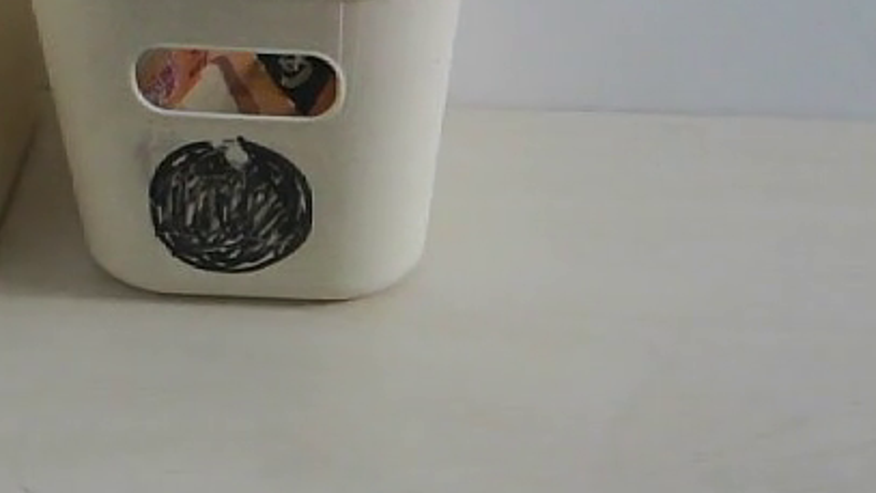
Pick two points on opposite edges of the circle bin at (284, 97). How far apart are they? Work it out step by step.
True size ≈ 15.8 cm
Edges: (54, 97), (446, 97)
Apparent size = 446 - 54 = 392 px
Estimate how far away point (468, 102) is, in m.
0.659
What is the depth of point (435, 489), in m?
0.380
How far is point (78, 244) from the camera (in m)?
0.507
